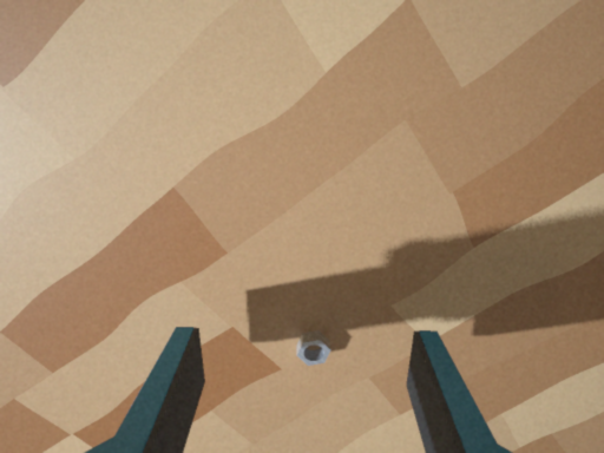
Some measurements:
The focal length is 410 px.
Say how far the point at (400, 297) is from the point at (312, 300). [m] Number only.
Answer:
0.028
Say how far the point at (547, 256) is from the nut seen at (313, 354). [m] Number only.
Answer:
0.080
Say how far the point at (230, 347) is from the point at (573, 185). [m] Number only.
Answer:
0.116
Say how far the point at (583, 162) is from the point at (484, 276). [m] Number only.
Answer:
0.042
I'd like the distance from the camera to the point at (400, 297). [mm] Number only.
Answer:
131
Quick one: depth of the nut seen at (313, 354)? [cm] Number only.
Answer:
13.6
